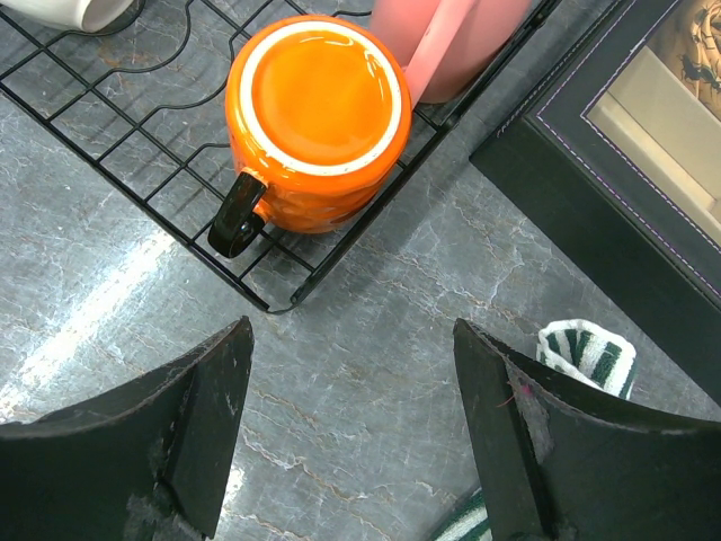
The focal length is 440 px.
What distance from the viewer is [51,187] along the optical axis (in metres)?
0.272

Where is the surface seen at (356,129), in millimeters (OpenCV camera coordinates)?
(-1, -62, 193)

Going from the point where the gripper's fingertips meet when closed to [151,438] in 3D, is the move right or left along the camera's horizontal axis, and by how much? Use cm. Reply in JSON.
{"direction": "left", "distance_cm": 3.4}

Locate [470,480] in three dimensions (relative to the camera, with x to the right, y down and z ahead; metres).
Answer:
(0.075, 0.140, 0.294)

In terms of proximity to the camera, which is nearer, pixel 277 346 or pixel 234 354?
pixel 234 354

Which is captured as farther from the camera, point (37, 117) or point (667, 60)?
point (667, 60)

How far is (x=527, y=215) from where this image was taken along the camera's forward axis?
31.9cm

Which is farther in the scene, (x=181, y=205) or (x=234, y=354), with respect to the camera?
(x=181, y=205)

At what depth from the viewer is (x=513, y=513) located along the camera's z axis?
0.096 meters

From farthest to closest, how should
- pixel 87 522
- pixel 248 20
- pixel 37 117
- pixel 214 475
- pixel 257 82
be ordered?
pixel 248 20 > pixel 37 117 > pixel 257 82 > pixel 214 475 > pixel 87 522

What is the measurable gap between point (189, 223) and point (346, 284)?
0.108 metres

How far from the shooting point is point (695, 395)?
0.328 metres

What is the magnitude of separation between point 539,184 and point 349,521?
0.247 m

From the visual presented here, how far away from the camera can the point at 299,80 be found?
191mm

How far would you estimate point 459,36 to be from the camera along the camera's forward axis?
0.711ft

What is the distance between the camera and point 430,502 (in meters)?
0.288

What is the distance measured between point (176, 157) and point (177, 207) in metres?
0.033

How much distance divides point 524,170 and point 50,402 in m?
0.323

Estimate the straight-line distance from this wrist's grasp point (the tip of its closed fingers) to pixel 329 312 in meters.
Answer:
0.143

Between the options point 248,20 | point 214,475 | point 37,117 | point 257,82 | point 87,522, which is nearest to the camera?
point 87,522

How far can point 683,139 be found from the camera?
31.9 centimetres

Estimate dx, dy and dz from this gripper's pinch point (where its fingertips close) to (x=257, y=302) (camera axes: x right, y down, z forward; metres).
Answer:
(-0.057, -0.003, 0.108)

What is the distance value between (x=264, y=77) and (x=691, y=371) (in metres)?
0.352

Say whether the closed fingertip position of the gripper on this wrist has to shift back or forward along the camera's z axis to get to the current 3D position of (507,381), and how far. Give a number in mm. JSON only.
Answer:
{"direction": "back", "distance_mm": 51}

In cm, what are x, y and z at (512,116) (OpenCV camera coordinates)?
(9.5, -9.6, 27.2)

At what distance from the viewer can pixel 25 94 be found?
27.5cm

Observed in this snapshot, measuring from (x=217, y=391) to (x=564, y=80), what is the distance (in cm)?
24.8
